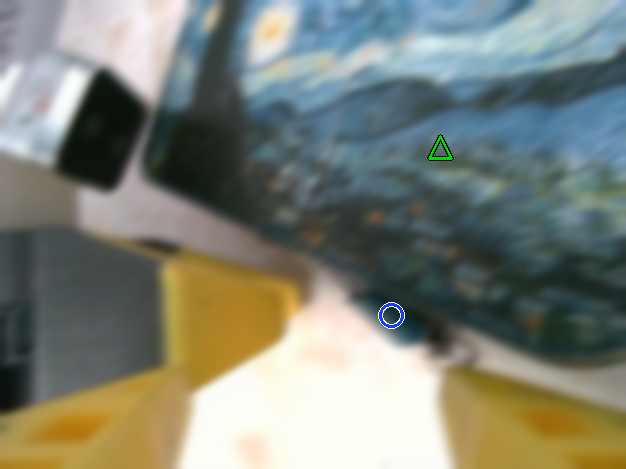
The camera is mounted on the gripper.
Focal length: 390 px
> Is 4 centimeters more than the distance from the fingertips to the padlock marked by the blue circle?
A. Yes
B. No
B
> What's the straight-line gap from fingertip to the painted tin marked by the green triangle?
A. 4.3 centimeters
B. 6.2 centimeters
B
